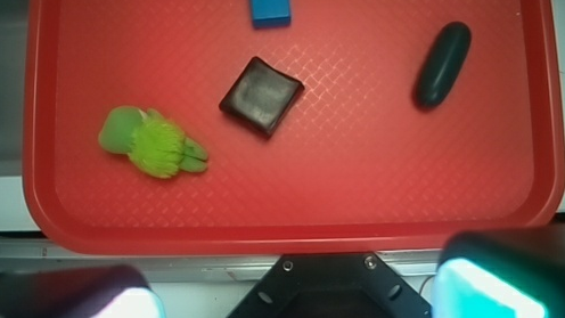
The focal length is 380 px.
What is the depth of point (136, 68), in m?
0.281
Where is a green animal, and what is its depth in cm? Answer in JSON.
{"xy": [147, 141], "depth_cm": 24.4}
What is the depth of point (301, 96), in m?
0.284
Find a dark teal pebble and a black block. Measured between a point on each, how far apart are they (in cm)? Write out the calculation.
Dark teal pebble: pixel (441, 66), depth: about 27.1 cm
Black block: pixel (261, 96), depth: about 26.3 cm
Difference across the image: about 13.2 cm
Depth difference = 27.1 - 26.3 = 0.8 cm
Distance = sqrt(difference across the image^2 + depth difference^2) = sqrt(13.2^2 + 0.8^2) = 13.2 cm
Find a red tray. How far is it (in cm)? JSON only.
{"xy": [297, 208], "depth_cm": 27.8}
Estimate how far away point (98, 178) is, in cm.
27.4
